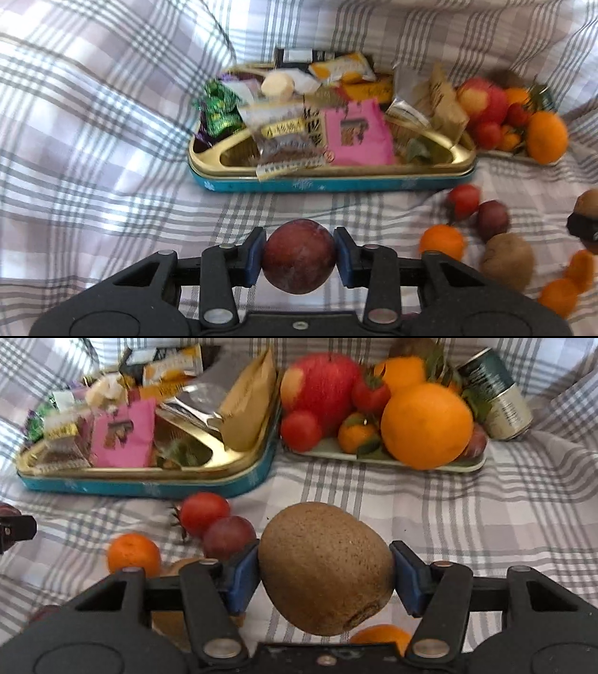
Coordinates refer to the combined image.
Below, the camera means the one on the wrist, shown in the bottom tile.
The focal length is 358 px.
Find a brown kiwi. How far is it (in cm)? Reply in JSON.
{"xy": [326, 567], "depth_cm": 10.6}
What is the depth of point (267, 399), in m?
0.323
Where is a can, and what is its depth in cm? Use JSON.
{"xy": [496, 399], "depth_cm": 34.2}
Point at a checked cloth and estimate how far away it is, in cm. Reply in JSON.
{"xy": [558, 505], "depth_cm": 26.7}
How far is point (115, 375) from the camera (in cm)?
36.2
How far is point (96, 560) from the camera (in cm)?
23.1
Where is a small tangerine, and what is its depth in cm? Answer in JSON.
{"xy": [134, 554], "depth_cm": 20.7}
